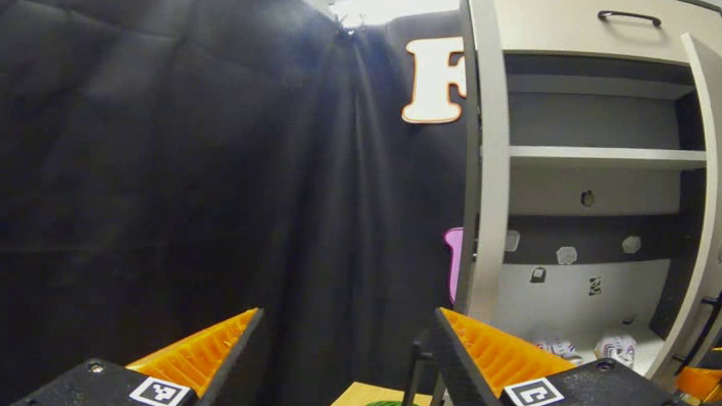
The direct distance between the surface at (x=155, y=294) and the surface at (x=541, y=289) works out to 77.5 centimetres.
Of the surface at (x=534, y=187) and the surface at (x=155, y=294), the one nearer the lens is the surface at (x=155, y=294).
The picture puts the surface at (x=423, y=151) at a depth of 80.8 centimetres.
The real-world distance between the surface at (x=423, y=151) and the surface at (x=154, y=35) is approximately 68.7 centimetres.
